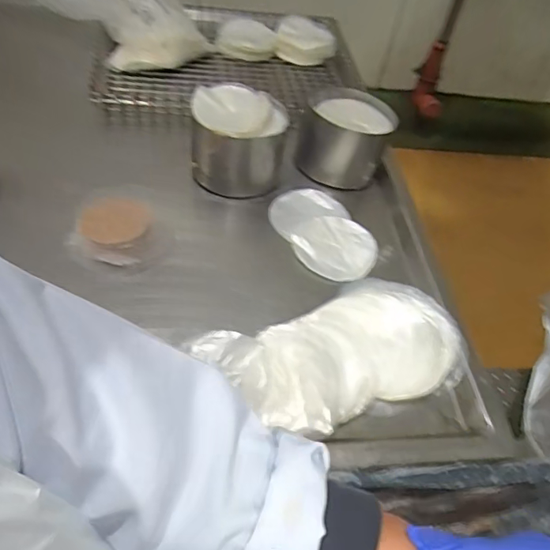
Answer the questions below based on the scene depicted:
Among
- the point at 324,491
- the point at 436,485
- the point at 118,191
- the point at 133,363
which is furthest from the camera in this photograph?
the point at 118,191

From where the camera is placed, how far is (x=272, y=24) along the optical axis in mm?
1122

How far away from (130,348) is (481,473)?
381 millimetres

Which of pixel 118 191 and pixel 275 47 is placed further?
pixel 275 47

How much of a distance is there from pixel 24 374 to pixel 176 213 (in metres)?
0.492

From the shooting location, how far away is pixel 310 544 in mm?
271

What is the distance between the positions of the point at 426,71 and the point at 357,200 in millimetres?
1947

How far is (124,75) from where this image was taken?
0.880 metres

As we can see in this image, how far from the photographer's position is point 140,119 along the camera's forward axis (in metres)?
0.823

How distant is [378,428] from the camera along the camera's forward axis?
0.519m

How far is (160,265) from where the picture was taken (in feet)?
2.033

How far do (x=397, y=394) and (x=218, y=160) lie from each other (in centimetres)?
40.4

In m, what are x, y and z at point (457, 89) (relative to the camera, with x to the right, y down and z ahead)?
(0.995, -1.012, 2.550)

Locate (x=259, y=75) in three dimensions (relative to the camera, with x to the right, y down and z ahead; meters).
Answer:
(-0.032, -0.420, 0.983)

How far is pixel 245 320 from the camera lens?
0.582 meters

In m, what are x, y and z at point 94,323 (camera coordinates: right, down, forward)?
(-0.099, 0.027, 0.256)

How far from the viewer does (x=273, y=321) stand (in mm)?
580

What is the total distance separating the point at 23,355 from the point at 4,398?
0.066 feet

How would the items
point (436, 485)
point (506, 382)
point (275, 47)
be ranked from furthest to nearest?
point (506, 382) → point (275, 47) → point (436, 485)

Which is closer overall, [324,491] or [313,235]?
[324,491]

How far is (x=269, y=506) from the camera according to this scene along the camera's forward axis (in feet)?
0.901

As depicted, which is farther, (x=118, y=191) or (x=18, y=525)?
(x=118, y=191)

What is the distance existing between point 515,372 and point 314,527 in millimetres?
1104
